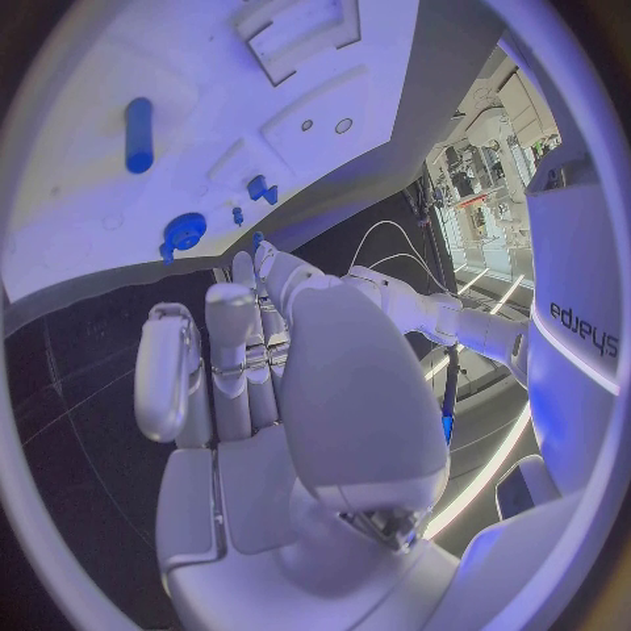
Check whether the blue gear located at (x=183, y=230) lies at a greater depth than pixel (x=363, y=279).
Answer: no
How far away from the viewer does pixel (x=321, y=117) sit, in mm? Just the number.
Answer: 143
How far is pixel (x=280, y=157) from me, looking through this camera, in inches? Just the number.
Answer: 7.1
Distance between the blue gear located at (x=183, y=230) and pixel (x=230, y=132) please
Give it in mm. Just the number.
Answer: 128
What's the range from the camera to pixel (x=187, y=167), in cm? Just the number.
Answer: 12.5
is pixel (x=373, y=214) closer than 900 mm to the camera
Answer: yes
